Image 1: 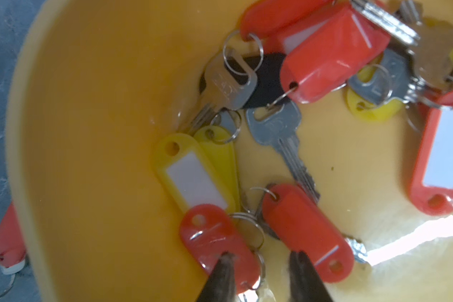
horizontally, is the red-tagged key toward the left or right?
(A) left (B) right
B

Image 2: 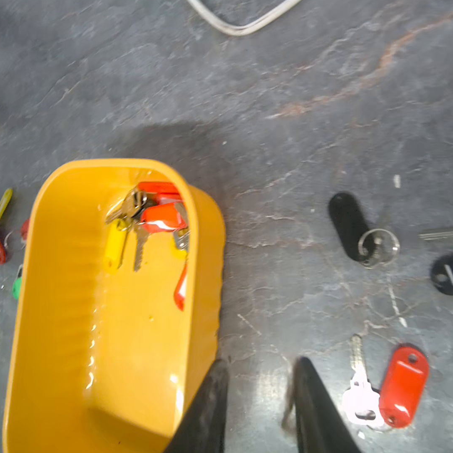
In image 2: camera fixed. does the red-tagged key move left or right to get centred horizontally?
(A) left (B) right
A

